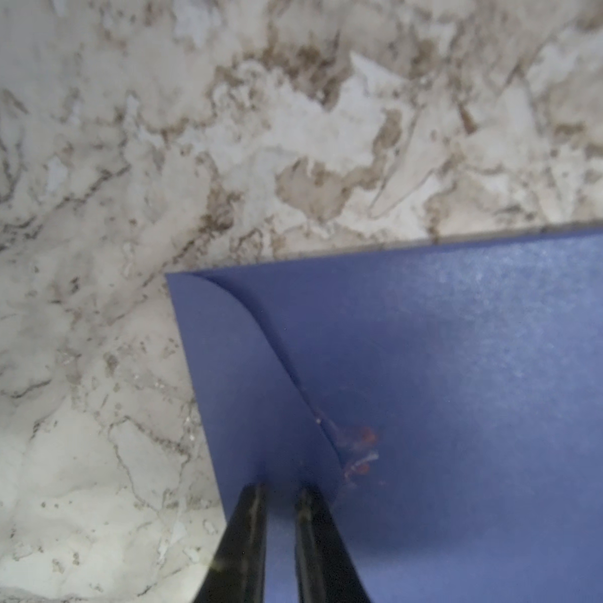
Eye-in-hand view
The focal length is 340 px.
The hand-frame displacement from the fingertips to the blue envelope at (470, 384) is 0.041 metres to the right, 0.042 metres up and 0.005 metres back.
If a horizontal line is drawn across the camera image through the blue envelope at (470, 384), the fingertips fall below it.
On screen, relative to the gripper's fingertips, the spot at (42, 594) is lower.
